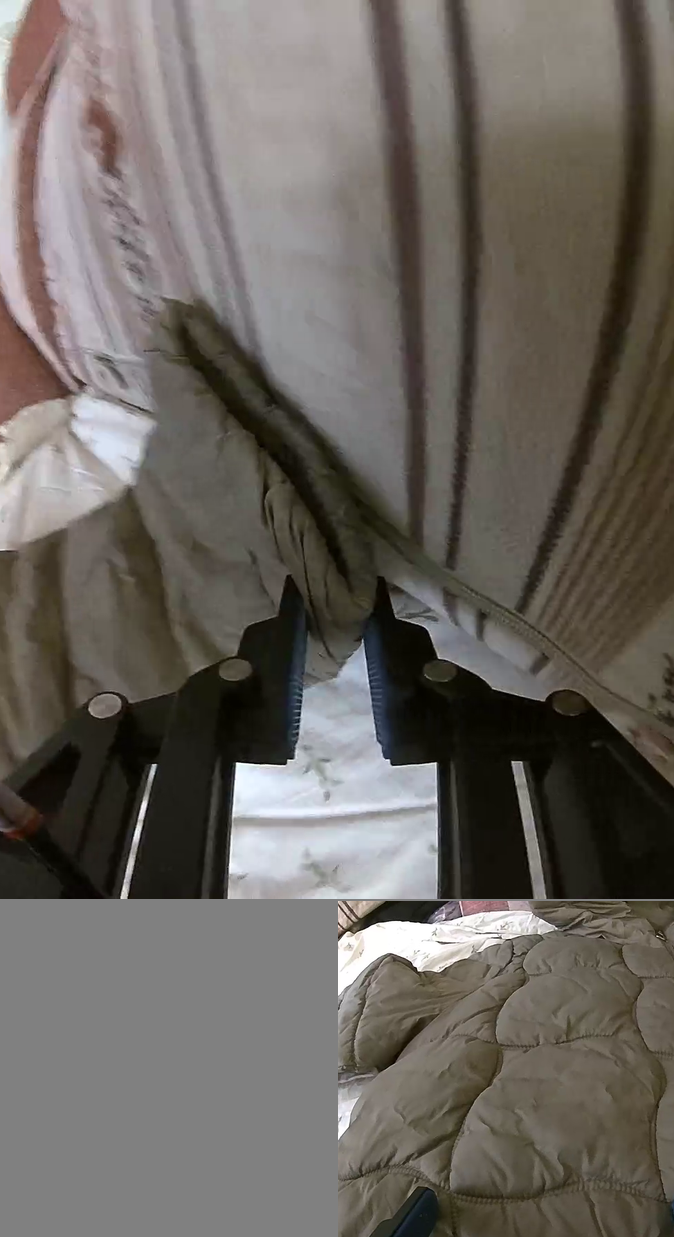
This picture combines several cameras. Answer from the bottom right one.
How far back from the lens is pixel (596, 1235)?
1. 3.2 cm 2. 9.1 cm 3. 6.4 cm 4. 4.5 cm
Answer: 2. 9.1 cm
Which of the two, pixel (427, 959) or the olive quilted hooded jacket at (582, 1086), is further from the camera?
1. the olive quilted hooded jacket at (582, 1086) 2. pixel (427, 959)
Answer: 2. pixel (427, 959)
Give me the range from the camera to pixel (447, 1209).
1. 11.6 cm 2. 7.8 cm 3. 17.3 cm 4. 5.2 cm
Answer: 1. 11.6 cm
